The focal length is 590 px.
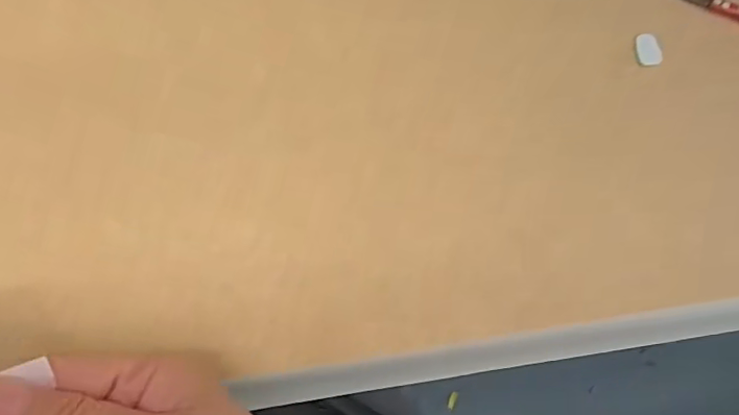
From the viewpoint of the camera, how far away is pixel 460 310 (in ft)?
0.933

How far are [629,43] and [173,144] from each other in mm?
238

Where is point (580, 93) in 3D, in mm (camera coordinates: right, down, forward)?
(111, -60, 302)

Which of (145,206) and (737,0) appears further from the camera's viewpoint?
(737,0)

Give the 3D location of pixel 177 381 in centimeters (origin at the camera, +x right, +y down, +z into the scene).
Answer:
(-7.1, 6.5, 22.2)

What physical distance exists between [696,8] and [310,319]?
0.259 m

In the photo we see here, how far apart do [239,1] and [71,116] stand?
9.6cm

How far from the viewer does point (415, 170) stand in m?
0.291

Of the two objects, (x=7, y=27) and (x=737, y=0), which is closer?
(x=7, y=27)

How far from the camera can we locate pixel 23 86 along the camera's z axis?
278 millimetres

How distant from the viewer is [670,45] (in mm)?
305

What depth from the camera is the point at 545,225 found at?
29.3 centimetres

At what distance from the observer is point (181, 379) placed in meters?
0.223

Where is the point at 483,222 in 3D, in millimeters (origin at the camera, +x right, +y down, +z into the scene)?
(57, 8, 291)

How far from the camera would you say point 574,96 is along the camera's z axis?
0.990ft

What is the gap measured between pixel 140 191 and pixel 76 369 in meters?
0.091

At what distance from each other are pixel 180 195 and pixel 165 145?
2.5 cm

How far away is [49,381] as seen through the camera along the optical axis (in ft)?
0.692

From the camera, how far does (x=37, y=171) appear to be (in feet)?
0.896

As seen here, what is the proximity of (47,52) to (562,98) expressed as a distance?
251 millimetres
